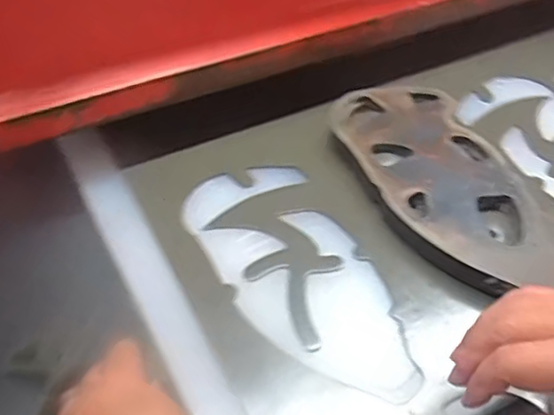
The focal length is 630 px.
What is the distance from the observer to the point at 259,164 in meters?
0.56

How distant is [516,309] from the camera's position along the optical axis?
336 millimetres

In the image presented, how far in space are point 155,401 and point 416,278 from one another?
21.7 cm

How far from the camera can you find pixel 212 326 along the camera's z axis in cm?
44.0

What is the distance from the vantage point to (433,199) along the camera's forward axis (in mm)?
502

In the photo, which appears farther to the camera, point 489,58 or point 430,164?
point 489,58

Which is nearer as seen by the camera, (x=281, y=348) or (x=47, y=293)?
(x=281, y=348)

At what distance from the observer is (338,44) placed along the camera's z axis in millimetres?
567

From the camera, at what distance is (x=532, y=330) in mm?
313

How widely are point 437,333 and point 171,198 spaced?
24.3 cm

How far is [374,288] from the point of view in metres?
0.47

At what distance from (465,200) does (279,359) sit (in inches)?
7.80

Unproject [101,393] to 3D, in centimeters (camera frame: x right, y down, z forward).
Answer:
(-10.5, 11.1, 37.3)

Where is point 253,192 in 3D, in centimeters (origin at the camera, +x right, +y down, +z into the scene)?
(-1.9, -1.2, 53.4)

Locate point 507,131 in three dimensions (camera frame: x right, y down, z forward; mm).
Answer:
(214, -70, 590)

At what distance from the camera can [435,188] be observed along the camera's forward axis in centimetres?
50.7

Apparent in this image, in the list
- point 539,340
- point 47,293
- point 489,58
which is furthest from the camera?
point 489,58

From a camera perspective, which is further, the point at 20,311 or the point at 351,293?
the point at 20,311

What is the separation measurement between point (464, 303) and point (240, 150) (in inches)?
9.28

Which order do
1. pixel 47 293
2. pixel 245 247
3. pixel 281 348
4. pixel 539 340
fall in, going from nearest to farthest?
pixel 539 340 → pixel 281 348 → pixel 245 247 → pixel 47 293

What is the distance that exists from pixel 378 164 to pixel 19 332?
0.33 metres

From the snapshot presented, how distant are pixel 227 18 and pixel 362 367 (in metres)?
0.68

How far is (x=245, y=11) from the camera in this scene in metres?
0.96
